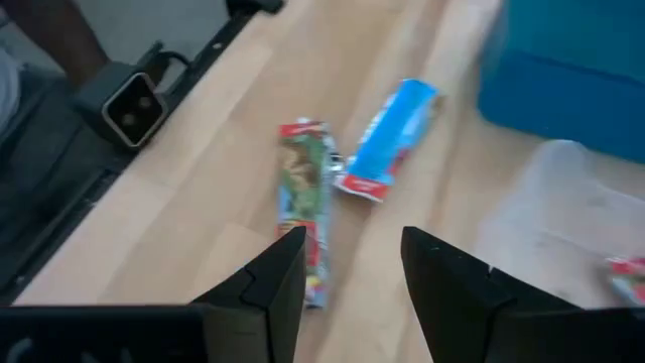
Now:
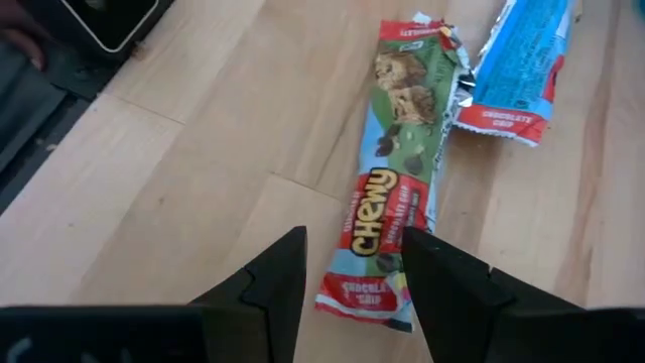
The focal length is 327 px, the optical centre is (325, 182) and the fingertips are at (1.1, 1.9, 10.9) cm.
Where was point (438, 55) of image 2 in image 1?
[316, 143]
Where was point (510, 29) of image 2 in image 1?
[381, 127]
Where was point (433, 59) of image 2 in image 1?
[313, 146]
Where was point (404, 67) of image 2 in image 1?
[297, 153]
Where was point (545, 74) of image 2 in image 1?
[392, 157]
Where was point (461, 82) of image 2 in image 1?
[332, 156]
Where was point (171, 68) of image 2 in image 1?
[169, 154]
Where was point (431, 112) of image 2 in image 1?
[315, 179]
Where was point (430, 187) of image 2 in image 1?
[318, 226]
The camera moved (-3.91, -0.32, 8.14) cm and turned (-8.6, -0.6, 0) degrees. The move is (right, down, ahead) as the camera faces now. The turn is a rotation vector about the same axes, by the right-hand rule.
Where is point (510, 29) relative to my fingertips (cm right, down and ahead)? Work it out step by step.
Same point in image 1: (381, 127)
Lens distortion: small
With the camera's turn undone = (381, 127) rotated by (8.6, 0.6, 0) degrees = (387, 75)
Parallax in x = 387 - 510 = -123 px
Pixels from centre = 387 - 325 = 62 px
Depth = (focal length * move right - pixels from centre * move ahead) / parallax = (327 * (-3.91) - 62 * 8.14) / (-123) = (-1278.57 - 504.68) / (-123) = -1783.25 / (-123) = 14.5 cm
Right of the camera ≈ 8.3 cm
Down from the camera ≈ -6.9 cm
Offset = (right, down, depth) - fingertips = (8.3, -6.9, 14.5) - (1.1, 1.9, 10.9) = (7.2, -8.8, 3.6) cm
Is that point where the fingertips would close? no
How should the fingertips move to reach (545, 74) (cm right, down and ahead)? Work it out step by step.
Same point in image 1: (392, 157)
Lens distortion: small
With the camera's turn undone = (392, 157) rotated by (8.6, 0.6, 0) degrees = (397, 107)
Parallax in x = 397 - 545 = -148 px
Pixels from centre = 397 - 325 = 72 px
Depth = (focal length * move right - pixels from centre * move ahead) / parallax = (327 * (-3.91) - 72 * 8.14) / (-148) = (-1278.57 - 586.08) / (-148) = -1864.65 / (-148) = 12.6 cm
Right of the camera = (x - centre x) * depth / focal length = (545 - 325) * 12.6 / 327 = 8.5 cm
Down from the camera = (y - centre y) * depth / focal length = (74 - 182) * 12.6 / 327 = -4.2 cm
Offset = (right, down, depth) - fingertips = (8.5, -4.2, 12.6) - (1.1, 1.9, 10.9) = (7.4, -6.1, 1.7) cm
Is that point where the fingertips would close? no
